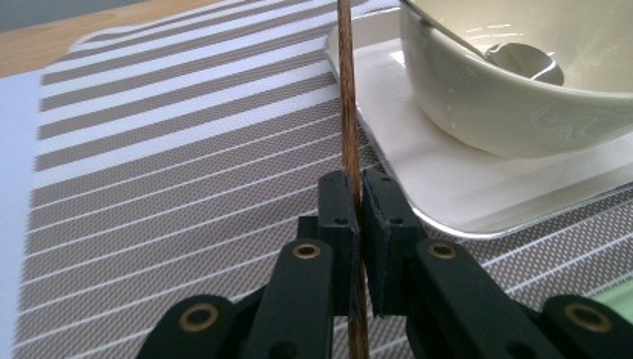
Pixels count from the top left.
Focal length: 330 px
Of the woven striped cloth mat at <184, 172> and the shiny cream bowl at <523, 94>, is the latter farther from the camera?
Answer:
No.
Of the spot at <491, 154> and the spot at <255, 65>, is the latter farther from the camera?
Answer:
Yes.
Of the spot at <22, 318> and the spot at <180, 51>, is the latter farther from the camera?
Answer:
Yes.
Of the spot at <440, 135> and the spot at <59, 287>, is the latter farther from the camera?
Answer:
No.
Say how far the woven striped cloth mat at <184, 172> is from the shiny cream bowl at <523, 94>. Tell me briefly.
Answer:
My estimate is 151 mm.
How far away from the viewer does the spot at <581, 227> sit? Tell me briefly.
Answer:
Estimated at 145 mm.
Estimate the true distance between the spot at <581, 227> and the spot at <22, 318>. Tell me briefly.
Answer:
It comes to 241 mm.
